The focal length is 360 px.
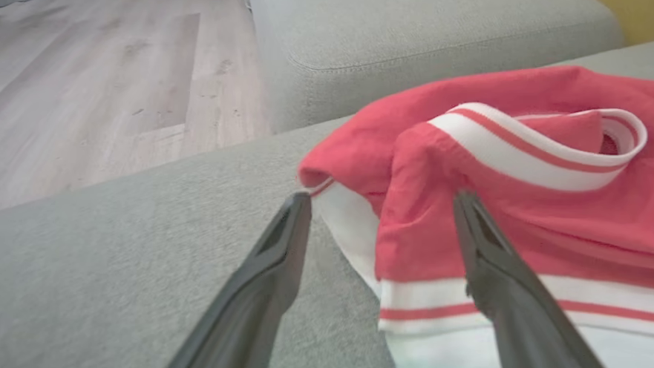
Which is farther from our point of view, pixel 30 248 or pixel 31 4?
pixel 31 4

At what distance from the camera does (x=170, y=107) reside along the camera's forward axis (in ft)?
3.821

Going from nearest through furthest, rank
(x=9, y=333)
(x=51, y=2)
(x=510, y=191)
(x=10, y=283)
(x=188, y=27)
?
(x=510, y=191)
(x=9, y=333)
(x=10, y=283)
(x=188, y=27)
(x=51, y=2)

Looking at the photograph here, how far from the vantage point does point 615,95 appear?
0.127 metres

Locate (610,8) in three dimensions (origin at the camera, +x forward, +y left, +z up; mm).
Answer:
(552, -492, 308)

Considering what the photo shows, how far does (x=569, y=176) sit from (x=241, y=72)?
4.255ft

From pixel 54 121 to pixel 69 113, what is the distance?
52 mm

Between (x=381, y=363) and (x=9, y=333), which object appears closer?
(x=381, y=363)

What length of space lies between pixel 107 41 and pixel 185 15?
391 mm

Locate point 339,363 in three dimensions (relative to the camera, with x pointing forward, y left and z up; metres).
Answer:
(0.135, -0.005, -0.066)

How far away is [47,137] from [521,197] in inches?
52.02

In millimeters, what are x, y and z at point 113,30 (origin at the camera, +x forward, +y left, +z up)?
(1901, 1047, 762)

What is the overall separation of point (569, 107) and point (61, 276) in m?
0.252

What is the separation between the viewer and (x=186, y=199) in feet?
0.753

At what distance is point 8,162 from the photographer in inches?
41.25

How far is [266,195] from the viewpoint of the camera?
219mm

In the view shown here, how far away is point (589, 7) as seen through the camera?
0.511 m

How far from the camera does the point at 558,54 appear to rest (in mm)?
486

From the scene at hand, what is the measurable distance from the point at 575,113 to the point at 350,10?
0.475 meters

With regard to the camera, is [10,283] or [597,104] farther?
[10,283]

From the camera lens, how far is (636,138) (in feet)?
0.394

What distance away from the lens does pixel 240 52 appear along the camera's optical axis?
56.72 inches

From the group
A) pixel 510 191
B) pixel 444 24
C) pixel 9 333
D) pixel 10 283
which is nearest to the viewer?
pixel 510 191
